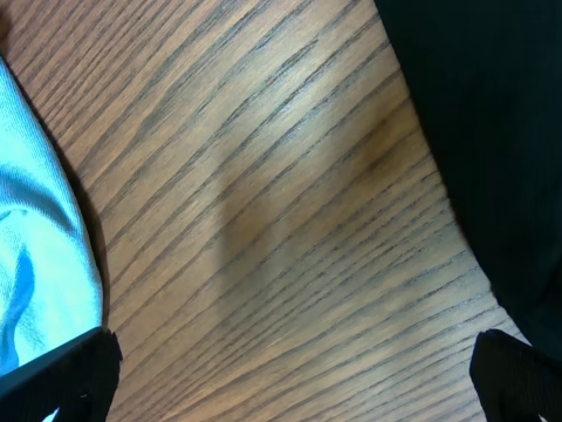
Rotate the picture 90 degrees anticlockwise: which edge, top or bottom, is the pale blue cloth at <11, 274> now closer to? Return JSON. -> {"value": "bottom"}
Swinging the camera right or left would put the pale blue cloth at <11, 274> farther from the centre of view. Which is it? Return JSON. -> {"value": "right"}
